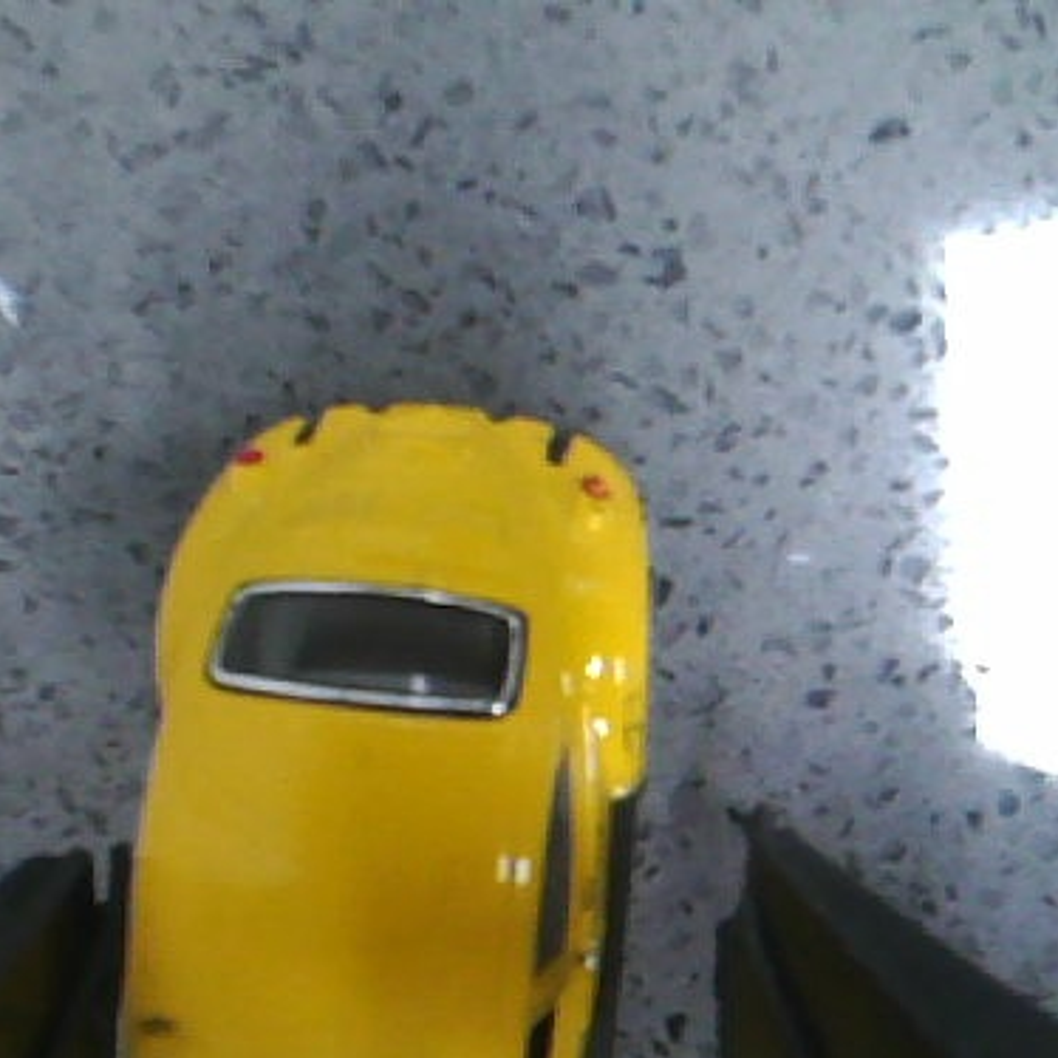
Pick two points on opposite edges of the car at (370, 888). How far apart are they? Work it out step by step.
Physical size ≈ 4.2 cm
Endpoints: (136, 868), (623, 910)
Apparent size = √((623 - 136)² + (910 - 868)²) = 489 px
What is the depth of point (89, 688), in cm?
15.4
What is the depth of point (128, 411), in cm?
14.9
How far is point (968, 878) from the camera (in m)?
0.136
